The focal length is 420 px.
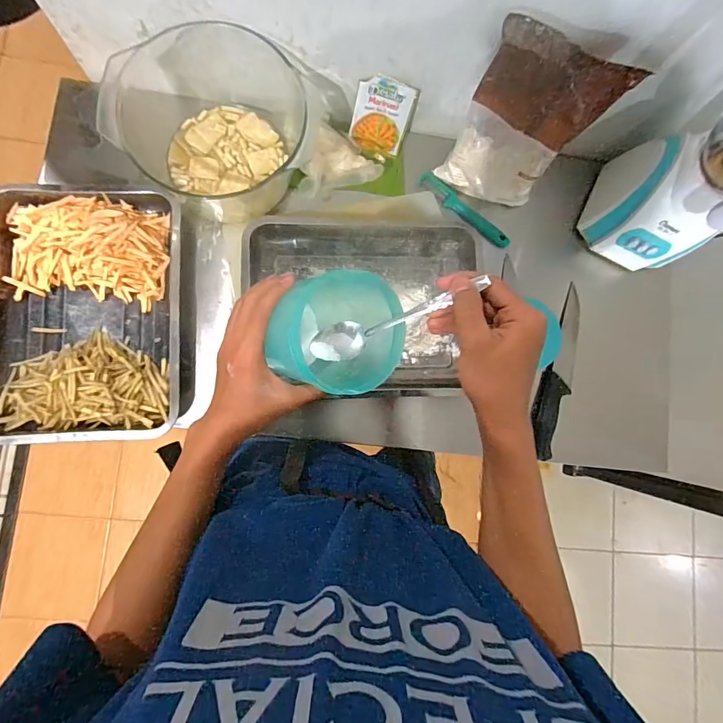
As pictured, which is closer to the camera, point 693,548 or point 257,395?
point 257,395

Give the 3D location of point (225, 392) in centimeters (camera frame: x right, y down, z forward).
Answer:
(-13.3, 2.9, 39.5)

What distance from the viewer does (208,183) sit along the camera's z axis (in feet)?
1.891

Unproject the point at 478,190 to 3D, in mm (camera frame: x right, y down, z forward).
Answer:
(177, -264, 637)

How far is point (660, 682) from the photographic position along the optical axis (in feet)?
4.944

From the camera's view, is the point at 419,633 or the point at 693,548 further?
the point at 693,548

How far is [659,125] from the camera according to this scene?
604 mm

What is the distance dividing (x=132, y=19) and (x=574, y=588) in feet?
6.185

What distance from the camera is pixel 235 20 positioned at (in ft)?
1.547

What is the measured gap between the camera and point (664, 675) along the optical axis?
1.513 m

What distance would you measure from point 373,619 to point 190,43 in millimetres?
670

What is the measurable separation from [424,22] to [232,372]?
0.454 metres

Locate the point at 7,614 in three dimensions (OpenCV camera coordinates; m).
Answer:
(-1.013, 0.719, 1.161)

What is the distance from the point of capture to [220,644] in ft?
0.743

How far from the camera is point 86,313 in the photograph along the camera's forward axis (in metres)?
0.573

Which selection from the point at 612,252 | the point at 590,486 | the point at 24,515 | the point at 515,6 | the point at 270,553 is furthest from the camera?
the point at 590,486

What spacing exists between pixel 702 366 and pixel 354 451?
89.8 cm

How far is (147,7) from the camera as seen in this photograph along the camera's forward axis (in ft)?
1.534

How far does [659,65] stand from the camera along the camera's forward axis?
506 mm

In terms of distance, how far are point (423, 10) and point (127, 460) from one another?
134.4 centimetres

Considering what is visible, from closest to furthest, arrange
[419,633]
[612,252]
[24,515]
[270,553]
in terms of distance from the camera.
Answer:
[419,633]
[270,553]
[612,252]
[24,515]

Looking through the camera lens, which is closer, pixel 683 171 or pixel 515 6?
pixel 515 6

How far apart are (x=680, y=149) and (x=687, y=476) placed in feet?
2.602
